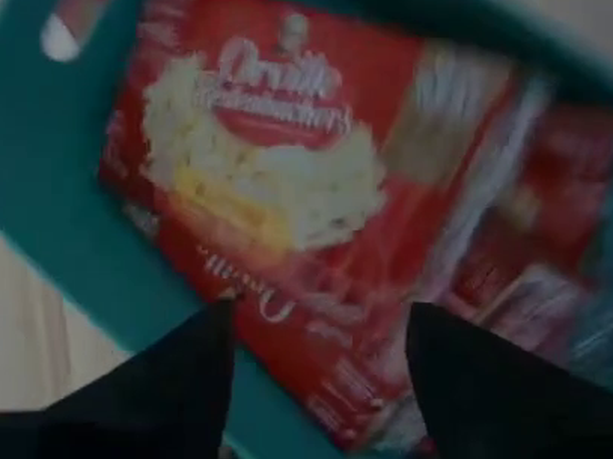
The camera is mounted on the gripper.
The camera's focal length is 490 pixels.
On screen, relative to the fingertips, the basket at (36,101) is higher.
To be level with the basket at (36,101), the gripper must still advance 11.8cm.
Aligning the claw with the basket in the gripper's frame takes 11.6cm left and 4.1cm up.
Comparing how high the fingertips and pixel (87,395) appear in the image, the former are higher.
